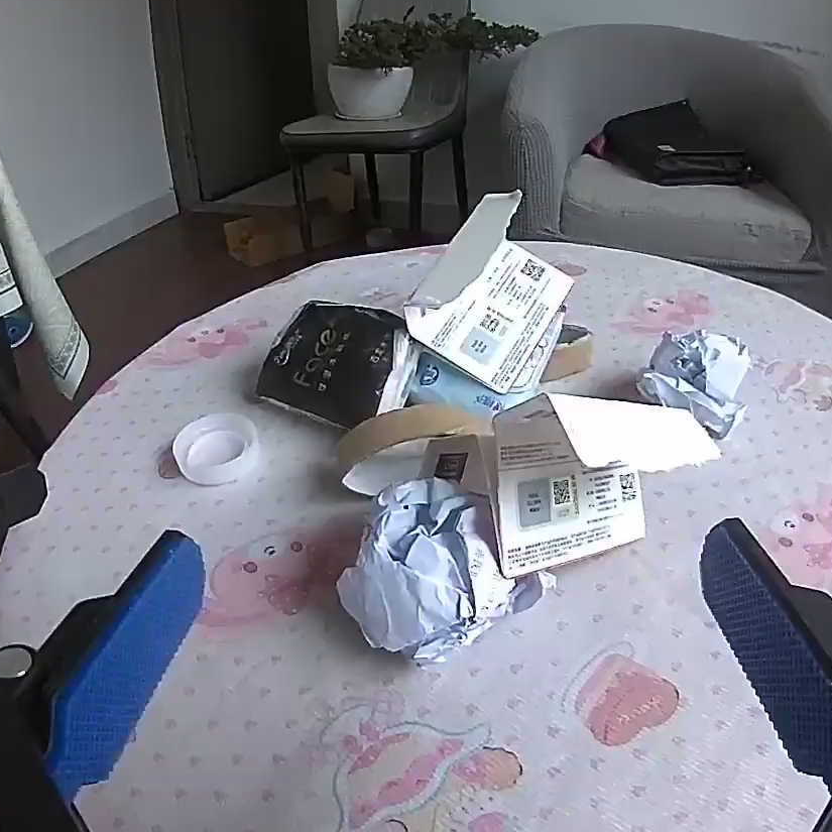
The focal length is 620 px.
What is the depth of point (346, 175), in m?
1.914
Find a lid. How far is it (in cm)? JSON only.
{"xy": [216, 450], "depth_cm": 26.6}
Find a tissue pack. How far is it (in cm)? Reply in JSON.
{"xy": [332, 367], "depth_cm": 27.8}
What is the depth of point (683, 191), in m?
1.125
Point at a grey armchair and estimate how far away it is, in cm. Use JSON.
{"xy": [691, 212], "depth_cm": 103.2}
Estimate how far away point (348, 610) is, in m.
0.183
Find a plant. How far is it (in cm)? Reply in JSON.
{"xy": [385, 42], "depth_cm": 128.0}
